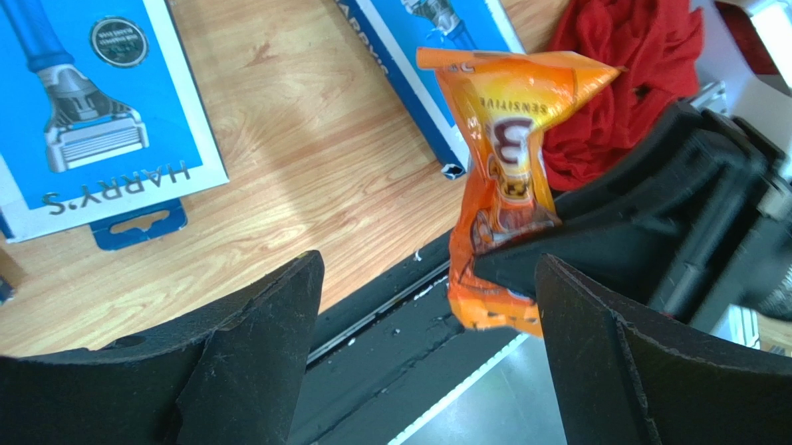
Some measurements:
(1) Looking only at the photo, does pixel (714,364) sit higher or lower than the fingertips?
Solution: lower
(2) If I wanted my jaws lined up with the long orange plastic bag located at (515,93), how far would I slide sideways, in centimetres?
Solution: 3.2 cm to the right
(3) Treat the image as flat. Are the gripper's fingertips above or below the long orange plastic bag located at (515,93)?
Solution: below
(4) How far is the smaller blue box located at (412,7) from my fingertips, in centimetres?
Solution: 25.3 cm
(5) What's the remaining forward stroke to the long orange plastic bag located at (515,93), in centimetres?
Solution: 5.9 cm
